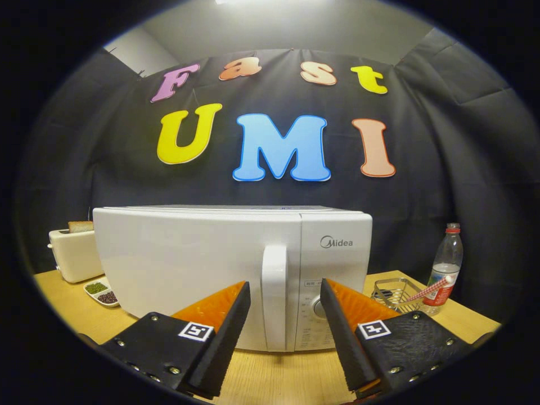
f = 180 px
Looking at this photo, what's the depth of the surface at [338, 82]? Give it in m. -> about 0.67 m
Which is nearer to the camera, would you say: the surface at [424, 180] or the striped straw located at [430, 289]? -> the striped straw located at [430, 289]
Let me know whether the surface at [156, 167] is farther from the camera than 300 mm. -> yes
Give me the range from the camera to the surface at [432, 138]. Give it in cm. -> about 56 cm
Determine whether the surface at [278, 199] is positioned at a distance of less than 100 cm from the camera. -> yes
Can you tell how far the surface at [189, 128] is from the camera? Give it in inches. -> about 26 in
